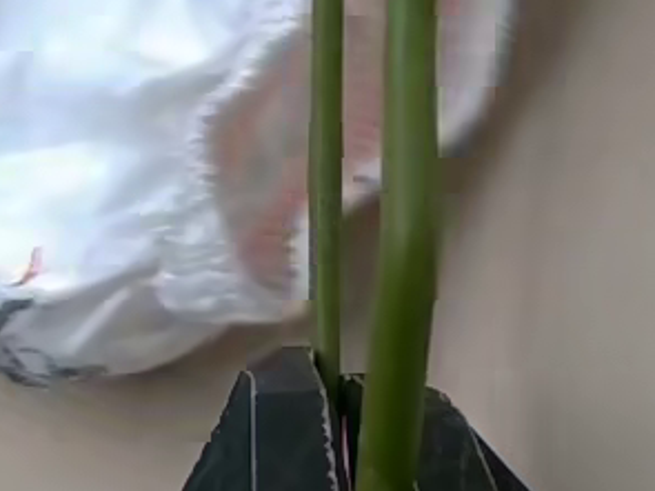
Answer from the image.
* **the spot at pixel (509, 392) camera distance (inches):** 5.3
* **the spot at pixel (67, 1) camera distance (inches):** 8.4
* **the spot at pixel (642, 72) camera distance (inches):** 5.7
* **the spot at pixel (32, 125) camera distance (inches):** 7.8
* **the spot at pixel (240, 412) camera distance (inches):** 2.9
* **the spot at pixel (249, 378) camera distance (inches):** 3.2
